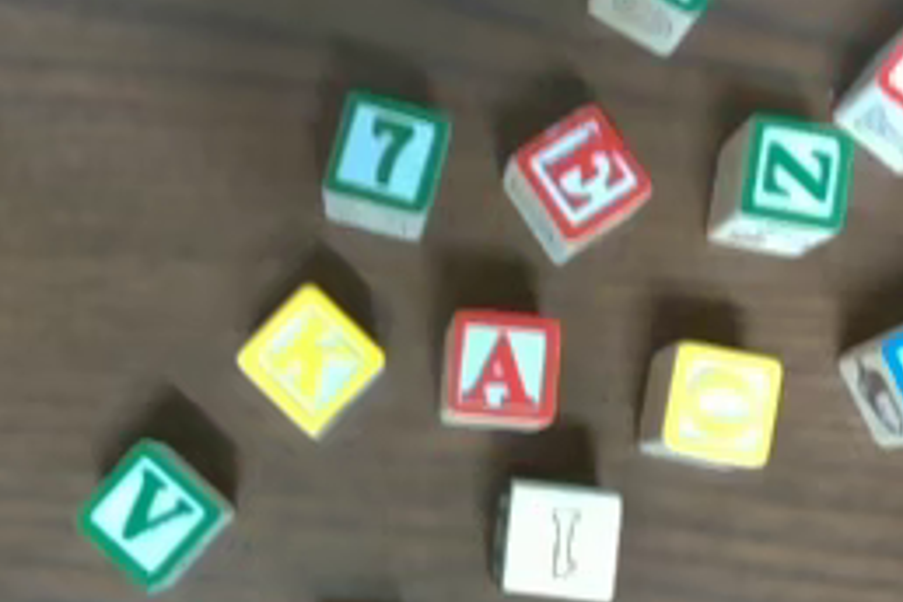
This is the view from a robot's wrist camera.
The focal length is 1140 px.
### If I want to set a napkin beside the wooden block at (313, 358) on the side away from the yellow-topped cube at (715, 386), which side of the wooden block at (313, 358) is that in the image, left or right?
left

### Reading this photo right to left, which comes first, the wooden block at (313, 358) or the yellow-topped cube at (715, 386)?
the yellow-topped cube

